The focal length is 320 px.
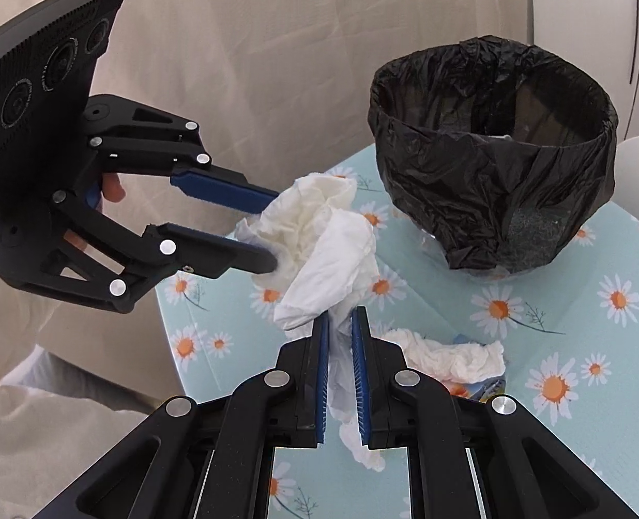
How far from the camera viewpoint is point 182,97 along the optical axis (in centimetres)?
48.7

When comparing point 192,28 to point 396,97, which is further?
point 192,28

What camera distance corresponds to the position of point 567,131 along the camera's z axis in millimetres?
252

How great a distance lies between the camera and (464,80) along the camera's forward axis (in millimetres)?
314

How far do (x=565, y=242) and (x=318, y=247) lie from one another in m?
0.210

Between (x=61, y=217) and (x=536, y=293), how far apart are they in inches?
15.37

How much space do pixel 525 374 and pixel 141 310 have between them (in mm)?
758

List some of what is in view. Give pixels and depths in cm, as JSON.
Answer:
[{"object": "bin", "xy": [495, 153], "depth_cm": 16.6}]

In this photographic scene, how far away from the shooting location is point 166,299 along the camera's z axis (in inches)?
17.21

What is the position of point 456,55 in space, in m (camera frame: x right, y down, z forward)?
(0.162, -0.242, 0.296)

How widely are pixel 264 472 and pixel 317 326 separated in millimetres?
56

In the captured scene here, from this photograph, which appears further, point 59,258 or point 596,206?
point 596,206

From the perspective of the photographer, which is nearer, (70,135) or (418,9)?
(70,135)

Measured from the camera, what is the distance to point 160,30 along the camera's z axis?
385 mm

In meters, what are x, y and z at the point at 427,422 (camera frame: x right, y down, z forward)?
(0.025, 0.038, 0.064)

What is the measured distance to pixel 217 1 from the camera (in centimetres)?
40.0

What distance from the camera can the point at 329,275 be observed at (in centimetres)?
11.8

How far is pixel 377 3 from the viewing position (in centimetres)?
53.9
